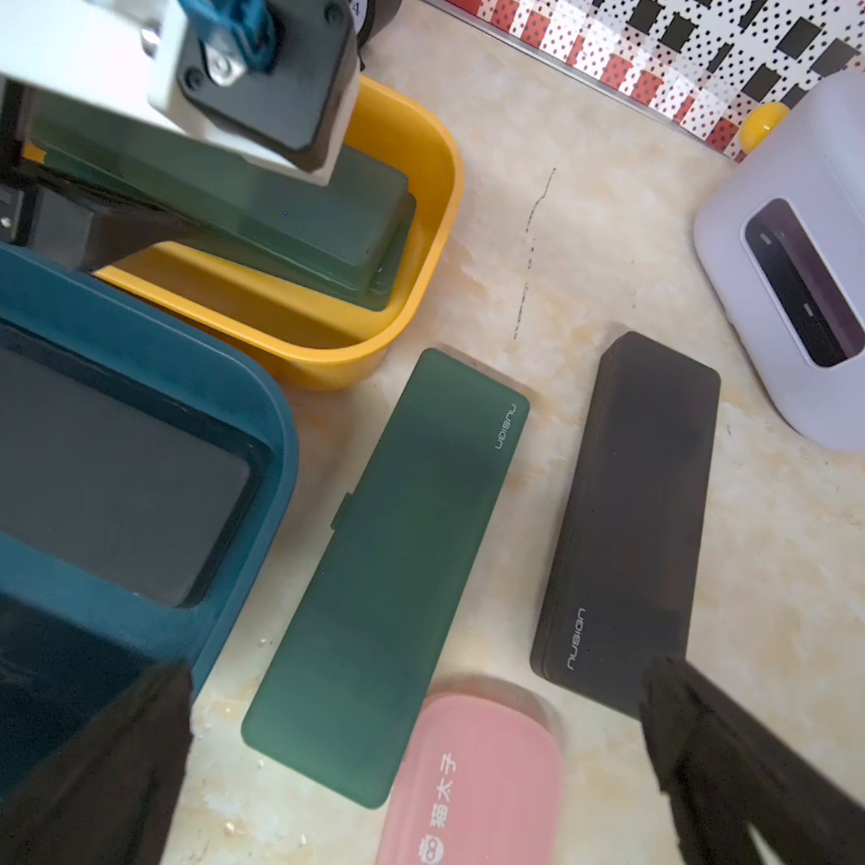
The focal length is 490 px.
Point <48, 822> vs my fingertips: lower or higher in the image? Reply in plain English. In the image, point <48, 822> appears lower than the fingertips.
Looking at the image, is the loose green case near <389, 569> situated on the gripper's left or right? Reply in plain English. The loose green case near <389, 569>? left.
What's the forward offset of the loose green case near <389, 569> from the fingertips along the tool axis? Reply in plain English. 0.119 m ahead.
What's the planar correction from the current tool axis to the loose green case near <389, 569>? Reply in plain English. It's 0.012 m to the left and 0.076 m down in the gripper's frame.
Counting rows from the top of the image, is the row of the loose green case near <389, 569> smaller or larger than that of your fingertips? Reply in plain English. The row number is smaller for the loose green case near <389, 569>.
